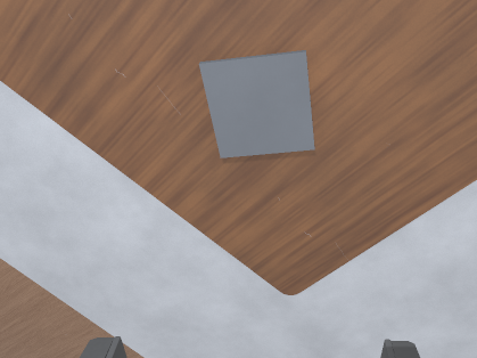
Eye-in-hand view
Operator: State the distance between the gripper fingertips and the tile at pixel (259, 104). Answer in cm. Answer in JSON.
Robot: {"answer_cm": 17.2}
